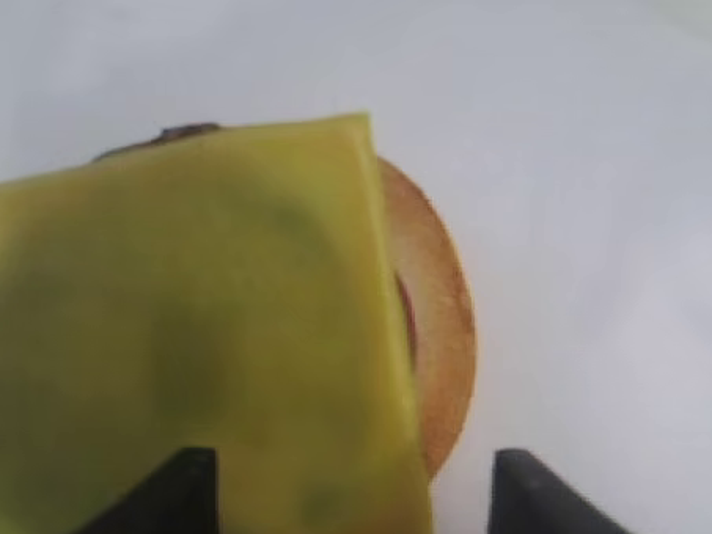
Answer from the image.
How far are the pincers' tips from the cheese slice? Roughly is fine. 2 inches
